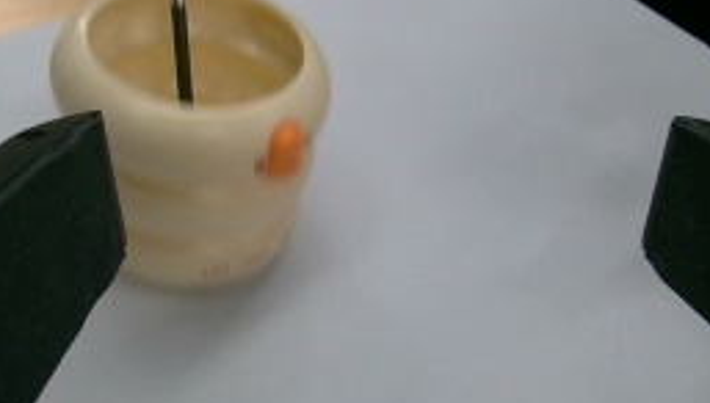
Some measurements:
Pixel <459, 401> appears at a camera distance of 26 cm.
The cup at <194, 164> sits 20 cm from the camera.
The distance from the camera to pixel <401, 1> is 48 cm.
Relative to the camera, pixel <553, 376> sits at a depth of 28 cm.
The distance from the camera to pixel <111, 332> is 24 cm.
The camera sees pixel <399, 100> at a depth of 39 cm.
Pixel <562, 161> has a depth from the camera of 39 cm.
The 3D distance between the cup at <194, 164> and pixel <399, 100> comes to 21 cm.
